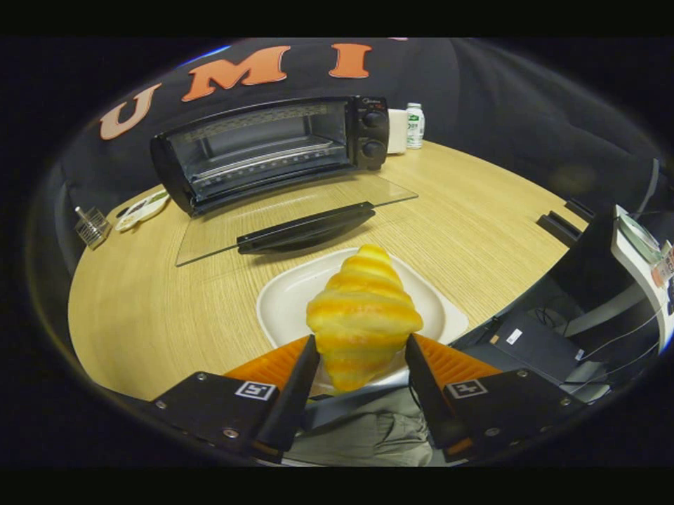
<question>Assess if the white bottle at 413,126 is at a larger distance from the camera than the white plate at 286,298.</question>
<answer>yep</answer>
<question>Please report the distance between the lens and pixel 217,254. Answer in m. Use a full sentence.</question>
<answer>In camera coordinates, pixel 217,254 has a depth of 0.25 m.</answer>
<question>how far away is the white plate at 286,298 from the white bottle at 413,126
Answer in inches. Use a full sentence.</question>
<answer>Going straight from the white bottle at 413,126 to the white plate at 286,298 covers 24 in.</answer>
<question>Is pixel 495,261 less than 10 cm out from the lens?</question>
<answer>nope</answer>
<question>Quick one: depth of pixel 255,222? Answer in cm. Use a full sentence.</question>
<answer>The camera sees pixel 255,222 at a depth of 29 cm.</answer>
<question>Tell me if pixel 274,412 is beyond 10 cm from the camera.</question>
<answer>nope</answer>
